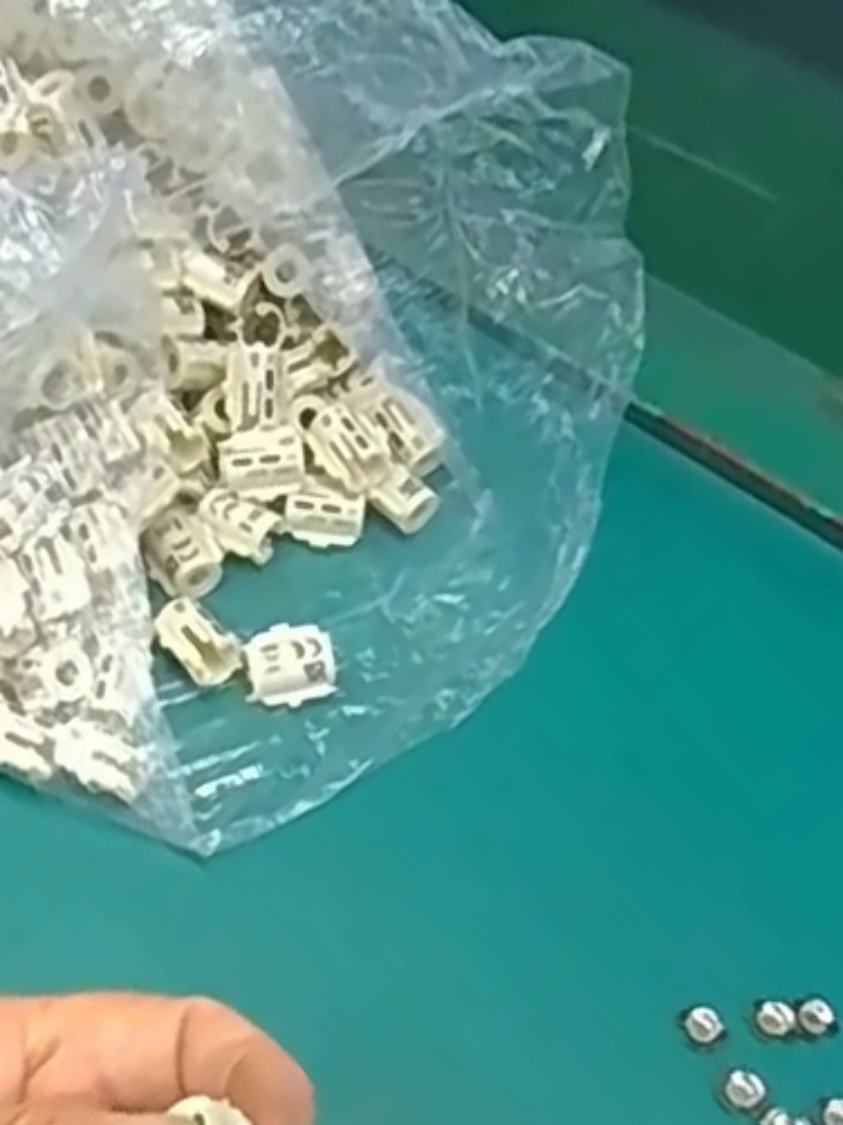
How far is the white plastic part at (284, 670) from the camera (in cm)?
34.2
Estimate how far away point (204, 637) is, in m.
0.338
